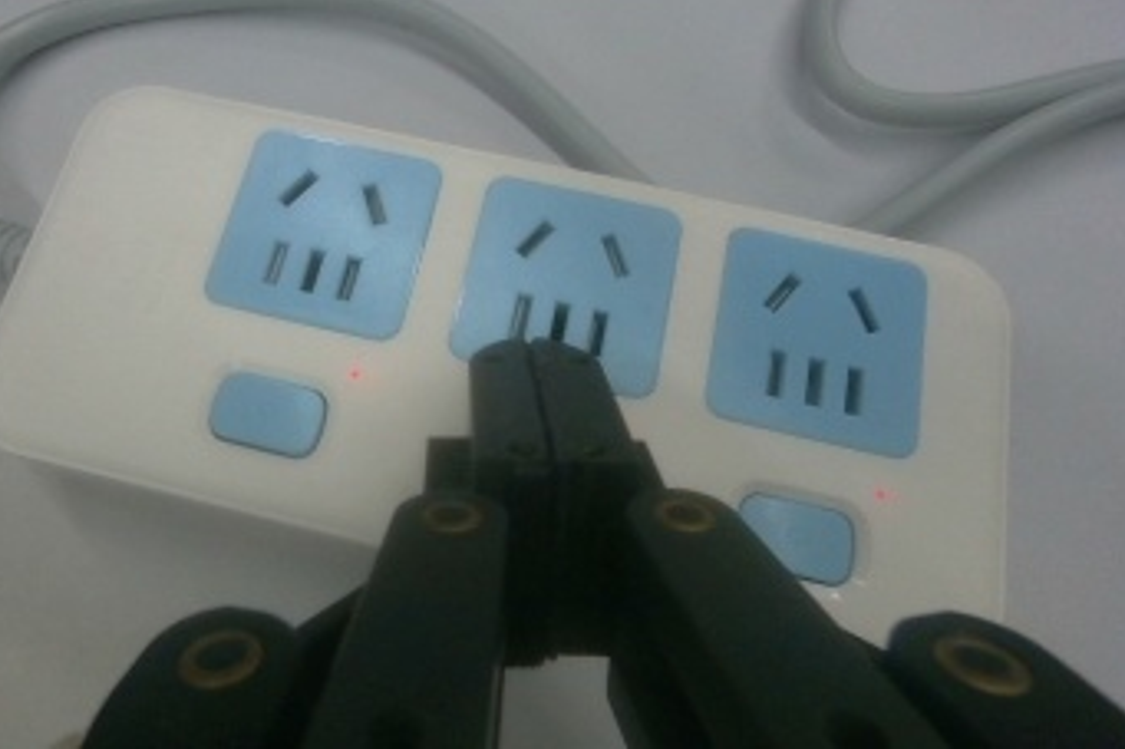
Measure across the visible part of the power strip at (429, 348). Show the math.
Actual span ≈ 16.4 cm
Endpoints: (23, 267), (1003, 463)
Span in pixels = √((1003 - 23)² + (463 - 267)²) = 999 px
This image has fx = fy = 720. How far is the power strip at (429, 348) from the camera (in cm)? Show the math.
Distance = focal length × actual span / span in pixels = 720 × 16.4 / 999 = 11.8 cm
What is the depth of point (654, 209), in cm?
12.4
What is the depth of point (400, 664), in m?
0.053
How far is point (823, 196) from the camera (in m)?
0.158
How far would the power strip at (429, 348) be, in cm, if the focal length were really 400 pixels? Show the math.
Distance = focal length × actual span / span in pixels = 400 × 16.4 / 999 = 6.6 cm
